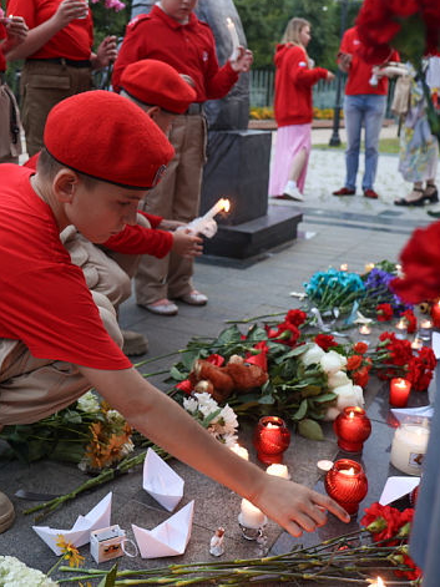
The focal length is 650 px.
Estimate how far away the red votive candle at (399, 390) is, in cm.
270.5
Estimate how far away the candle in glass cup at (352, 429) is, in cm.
230.1
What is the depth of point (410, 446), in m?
2.19
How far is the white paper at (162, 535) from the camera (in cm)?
180.6
